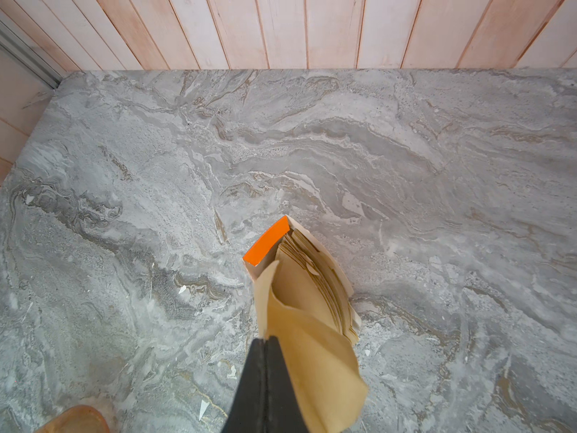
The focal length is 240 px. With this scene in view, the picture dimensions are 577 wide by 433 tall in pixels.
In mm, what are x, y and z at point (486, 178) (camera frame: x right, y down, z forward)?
(235, -44, 318)

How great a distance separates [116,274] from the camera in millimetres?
343

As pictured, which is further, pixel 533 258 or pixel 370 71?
pixel 370 71

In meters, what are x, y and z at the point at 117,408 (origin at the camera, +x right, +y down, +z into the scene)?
(-0.215, 0.226, 0.286)

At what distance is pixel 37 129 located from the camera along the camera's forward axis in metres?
0.477

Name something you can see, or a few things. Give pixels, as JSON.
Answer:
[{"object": "tan paper coffee filter", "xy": [316, 356]}]

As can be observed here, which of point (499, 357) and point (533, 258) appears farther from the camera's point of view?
point (533, 258)

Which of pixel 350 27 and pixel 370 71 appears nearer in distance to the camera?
pixel 350 27

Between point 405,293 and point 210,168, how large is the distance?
0.312m

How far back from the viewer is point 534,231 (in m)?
0.294

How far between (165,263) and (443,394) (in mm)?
354

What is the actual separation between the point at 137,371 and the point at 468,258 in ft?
1.373

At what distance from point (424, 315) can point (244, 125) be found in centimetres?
34.7

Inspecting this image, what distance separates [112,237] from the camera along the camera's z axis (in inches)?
14.31

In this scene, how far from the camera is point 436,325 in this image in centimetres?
27.6

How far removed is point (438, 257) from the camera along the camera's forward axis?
0.972 feet

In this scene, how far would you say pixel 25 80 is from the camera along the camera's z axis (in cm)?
50.1

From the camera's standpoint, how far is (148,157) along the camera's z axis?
15.93 inches
